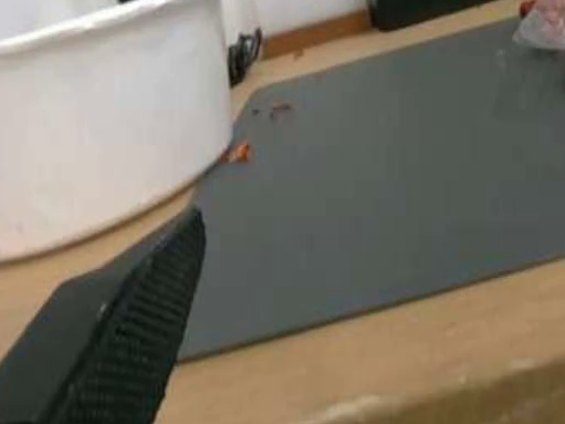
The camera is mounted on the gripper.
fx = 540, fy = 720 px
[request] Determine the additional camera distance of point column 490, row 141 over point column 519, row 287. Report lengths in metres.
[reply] 0.104 meters
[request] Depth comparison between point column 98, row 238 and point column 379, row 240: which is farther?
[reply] Point column 98, row 238
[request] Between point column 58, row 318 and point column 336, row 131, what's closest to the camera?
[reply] Point column 58, row 318
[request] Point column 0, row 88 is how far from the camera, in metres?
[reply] 0.300 meters
